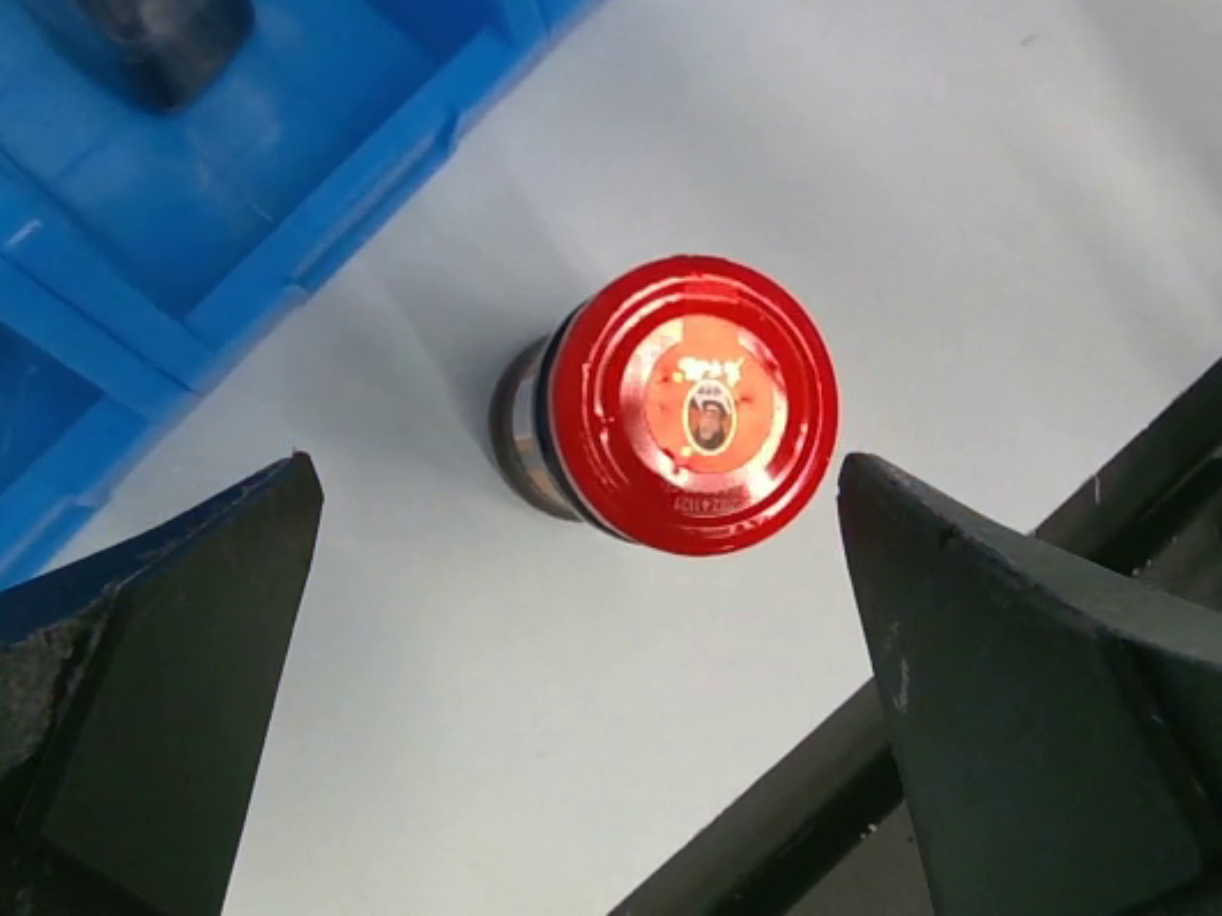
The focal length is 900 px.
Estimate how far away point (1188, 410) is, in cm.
38.8
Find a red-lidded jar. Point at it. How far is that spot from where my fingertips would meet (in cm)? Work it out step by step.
Where the fingertips would meet: pixel (574, 478), depth ≈ 14.9 cm
Red-lidded jar: pixel (673, 422), depth ≈ 19.2 cm
Ahead = object depth - fingertip depth = 19.2 - 14.9 = 4.3 cm
Right of the fingertips ≈ 2.1 cm
Down from the fingertips ≈ -0.7 cm
Straight-line distance = sqrt(ahead^2 + right^2 + down^2) = sqrt(4.3^2 + 2.1^2 + (-0.7)^2) = 4.8 cm
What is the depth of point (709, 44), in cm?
35.2
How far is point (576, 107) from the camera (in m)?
0.338
